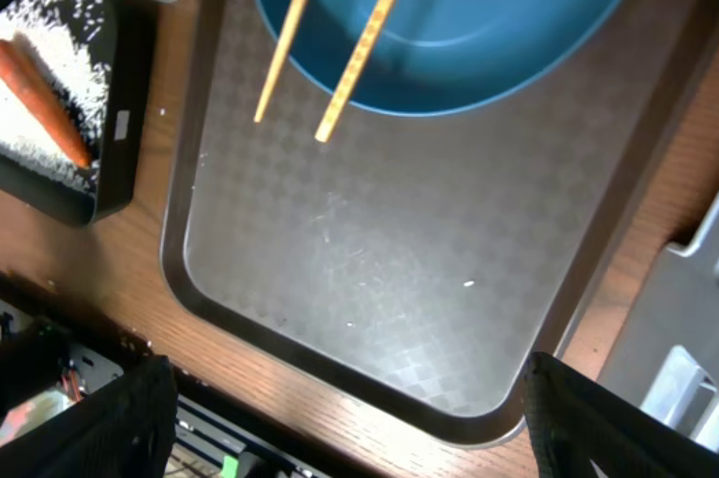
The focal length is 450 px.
When the carrot is dragged toward the photo's centre, which side of it leads, left or right?
right
If the gripper slid straight sideways into the carrot, which side of the carrot, as the camera sees it, would take the hit, right or left?
right
